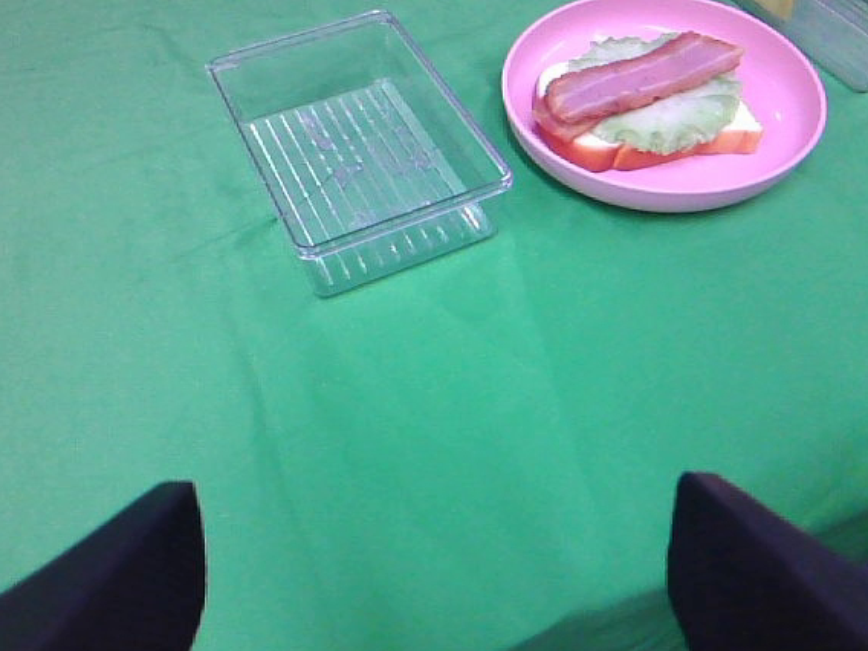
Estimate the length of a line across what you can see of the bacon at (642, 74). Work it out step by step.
Actual span ≈ 14.0 cm
Opposite edges: (537, 119), (723, 41)
Apparent span = √((723 − 537)² + (119 − 41)²) = 202 px
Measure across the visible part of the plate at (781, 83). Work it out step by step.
Actual span ≈ 20.7 cm
Opposite edges: (505, 105), (825, 105)
Apparent span = 825 − 505 = 320 px
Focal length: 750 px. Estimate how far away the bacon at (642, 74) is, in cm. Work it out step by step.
Depth = focal length × actual span / apparent span = 750 × 14.0 / 202 = 52.0 cm
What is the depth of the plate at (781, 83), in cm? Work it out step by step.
Depth = focal length × actual span / apparent span = 750 × 20.7 / 320 = 48.5 cm
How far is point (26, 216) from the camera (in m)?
0.490
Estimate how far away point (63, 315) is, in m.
0.443
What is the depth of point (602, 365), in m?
0.416
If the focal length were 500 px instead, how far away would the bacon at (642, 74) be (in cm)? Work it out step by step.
Depth = focal length × actual span / apparent span = 500 × 14.0 / 202 = 34.7 cm
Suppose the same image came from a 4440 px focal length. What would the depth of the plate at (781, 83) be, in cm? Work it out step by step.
Depth = focal length × actual span / apparent span = 4440 × 20.7 / 320 = 287.2 cm
